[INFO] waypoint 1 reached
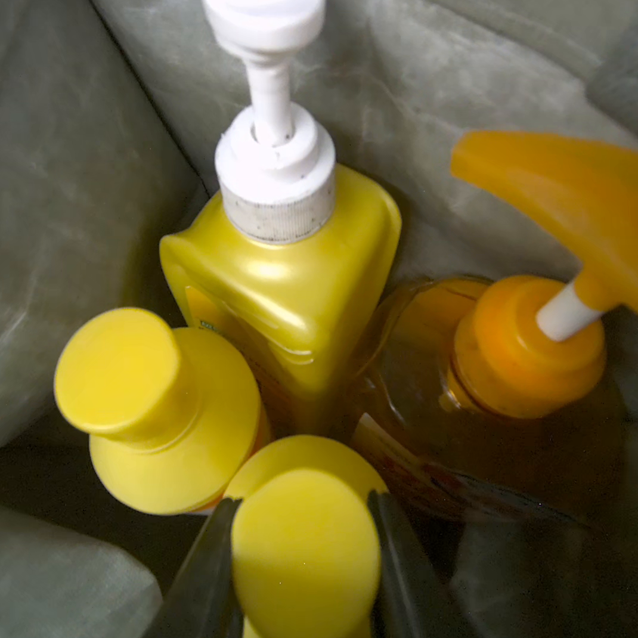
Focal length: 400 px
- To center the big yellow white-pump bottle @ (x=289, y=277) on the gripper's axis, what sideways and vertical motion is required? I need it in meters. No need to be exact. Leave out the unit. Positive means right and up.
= (-0.01, +0.04)
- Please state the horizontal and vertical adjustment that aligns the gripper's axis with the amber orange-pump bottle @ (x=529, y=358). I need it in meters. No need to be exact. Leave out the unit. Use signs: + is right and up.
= (+0.06, +0.03)
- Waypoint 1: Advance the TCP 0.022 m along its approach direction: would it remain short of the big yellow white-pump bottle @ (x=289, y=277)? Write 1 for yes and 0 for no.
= 1
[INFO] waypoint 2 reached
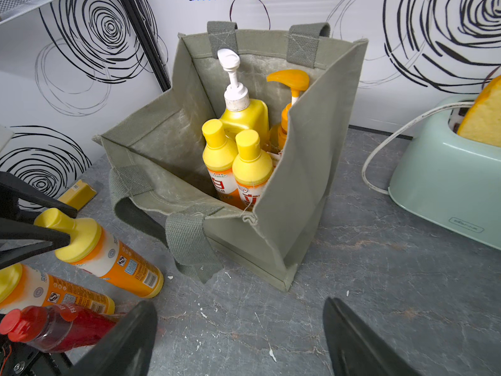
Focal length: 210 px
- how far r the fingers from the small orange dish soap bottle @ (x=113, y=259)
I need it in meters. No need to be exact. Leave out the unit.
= 0.27
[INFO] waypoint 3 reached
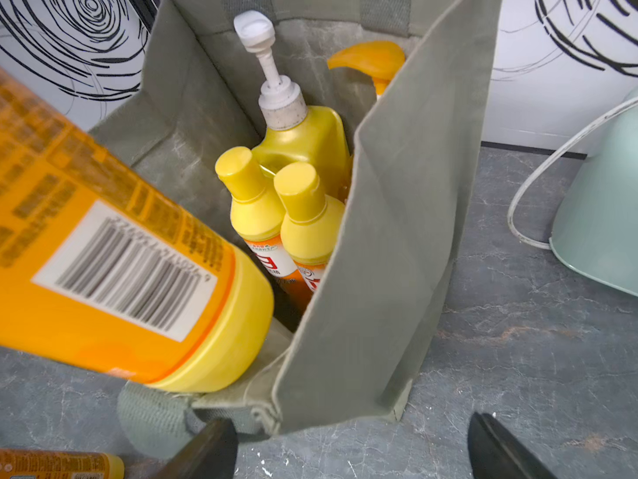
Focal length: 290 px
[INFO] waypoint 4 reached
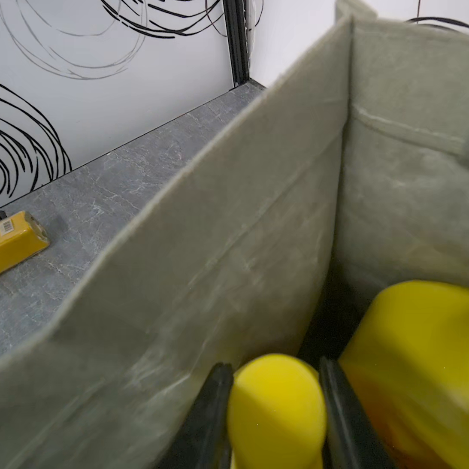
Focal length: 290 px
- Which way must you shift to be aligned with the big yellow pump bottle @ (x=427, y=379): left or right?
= right
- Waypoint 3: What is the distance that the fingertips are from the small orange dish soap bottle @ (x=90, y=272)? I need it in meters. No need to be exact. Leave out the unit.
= 0.09
